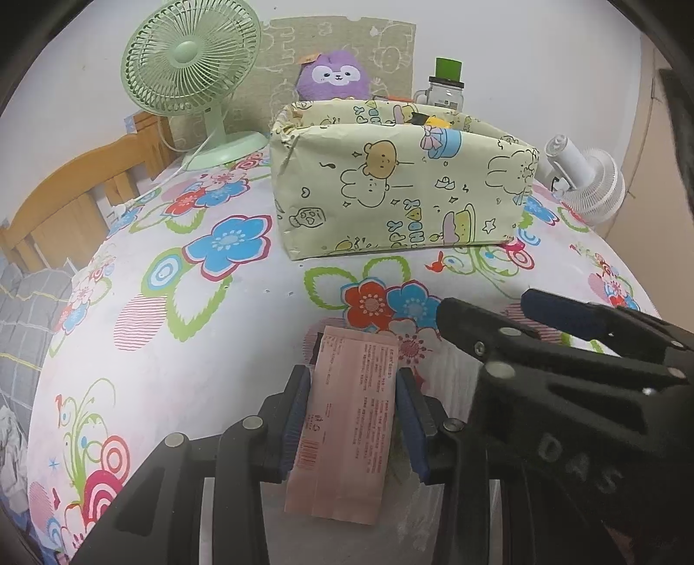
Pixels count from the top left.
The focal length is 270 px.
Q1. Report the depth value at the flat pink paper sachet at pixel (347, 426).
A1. 10.6 cm

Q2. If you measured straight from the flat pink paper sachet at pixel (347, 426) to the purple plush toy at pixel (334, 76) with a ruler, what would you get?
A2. 53.5 cm

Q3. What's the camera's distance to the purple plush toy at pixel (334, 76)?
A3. 35.8 cm

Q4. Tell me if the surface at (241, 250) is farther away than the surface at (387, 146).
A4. yes

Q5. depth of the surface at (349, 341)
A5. 13.3 cm

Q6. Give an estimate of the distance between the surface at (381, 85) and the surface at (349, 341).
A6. 60.4 cm

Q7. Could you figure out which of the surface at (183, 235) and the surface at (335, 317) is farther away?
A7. the surface at (183, 235)

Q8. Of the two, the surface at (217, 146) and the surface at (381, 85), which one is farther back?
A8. the surface at (381, 85)

